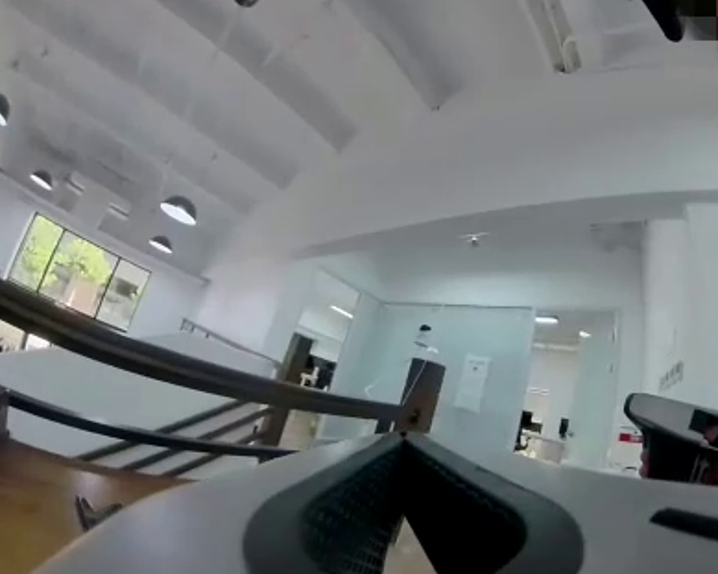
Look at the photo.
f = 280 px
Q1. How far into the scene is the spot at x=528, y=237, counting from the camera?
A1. around 123.1 inches

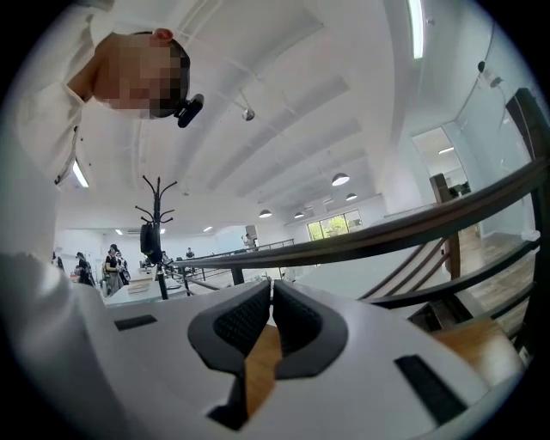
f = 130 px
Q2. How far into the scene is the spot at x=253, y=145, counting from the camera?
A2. around 133.0 inches

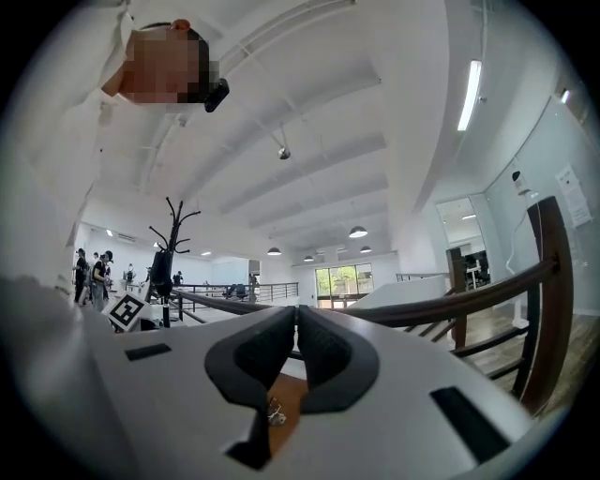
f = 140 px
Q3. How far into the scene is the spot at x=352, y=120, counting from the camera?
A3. around 82.9 inches

